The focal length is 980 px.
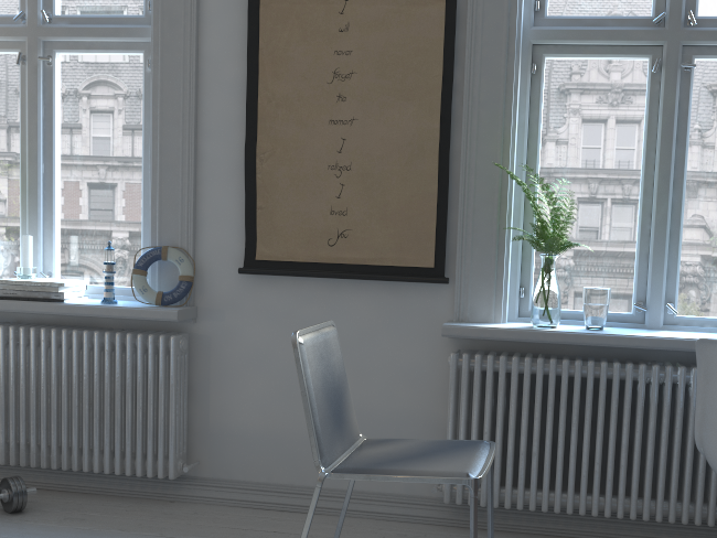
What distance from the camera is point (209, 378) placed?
3.76m

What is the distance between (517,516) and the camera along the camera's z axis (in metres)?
3.48

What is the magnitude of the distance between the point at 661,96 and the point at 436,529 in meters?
1.73

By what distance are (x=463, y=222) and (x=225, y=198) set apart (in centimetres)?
90

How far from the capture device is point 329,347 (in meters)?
2.78

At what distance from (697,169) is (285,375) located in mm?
1681

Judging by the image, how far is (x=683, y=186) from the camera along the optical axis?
3.45m

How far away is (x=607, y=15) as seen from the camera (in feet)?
11.5

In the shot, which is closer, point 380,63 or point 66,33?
point 380,63

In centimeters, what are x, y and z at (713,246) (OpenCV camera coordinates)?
(127, -8, 345)

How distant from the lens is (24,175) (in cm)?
401

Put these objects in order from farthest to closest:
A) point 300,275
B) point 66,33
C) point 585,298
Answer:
point 66,33
point 300,275
point 585,298

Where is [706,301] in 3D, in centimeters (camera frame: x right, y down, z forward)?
(125, 12, 346)

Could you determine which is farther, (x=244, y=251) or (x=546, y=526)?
(x=244, y=251)

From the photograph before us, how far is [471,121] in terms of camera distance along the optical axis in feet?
11.4

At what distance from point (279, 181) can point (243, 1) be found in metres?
0.67

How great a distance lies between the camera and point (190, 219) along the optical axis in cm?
373

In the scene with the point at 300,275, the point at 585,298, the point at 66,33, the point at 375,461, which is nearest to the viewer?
the point at 375,461

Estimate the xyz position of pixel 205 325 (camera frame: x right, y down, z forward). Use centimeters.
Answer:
(-58, 22, 376)

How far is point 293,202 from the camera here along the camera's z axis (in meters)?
3.63

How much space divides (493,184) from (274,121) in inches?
32.8

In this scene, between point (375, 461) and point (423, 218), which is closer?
point (375, 461)

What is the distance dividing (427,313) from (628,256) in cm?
76
